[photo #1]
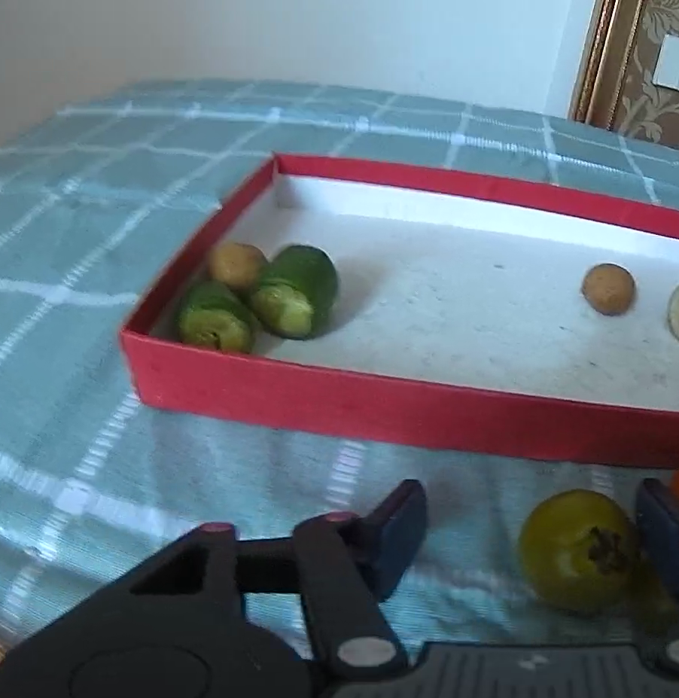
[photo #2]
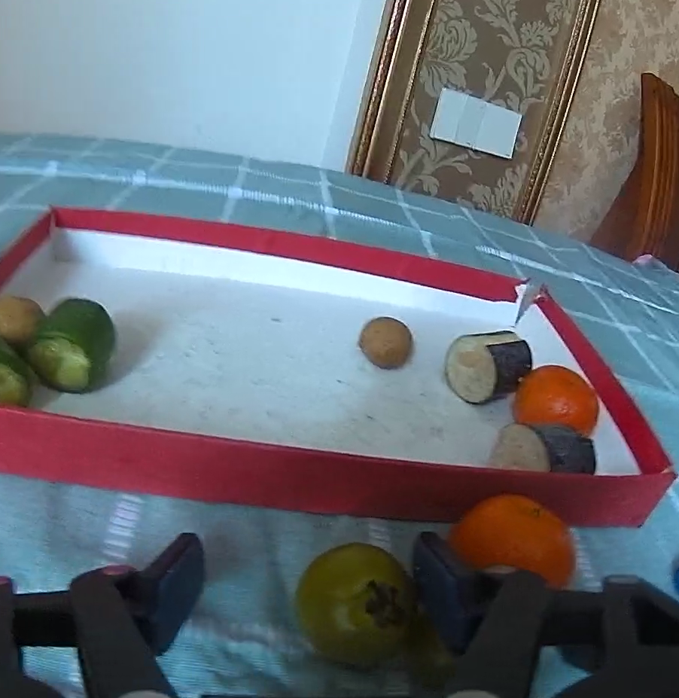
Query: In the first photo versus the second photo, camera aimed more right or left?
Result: Left
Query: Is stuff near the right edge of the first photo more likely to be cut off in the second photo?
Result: No
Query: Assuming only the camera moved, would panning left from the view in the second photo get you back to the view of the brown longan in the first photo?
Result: Yes
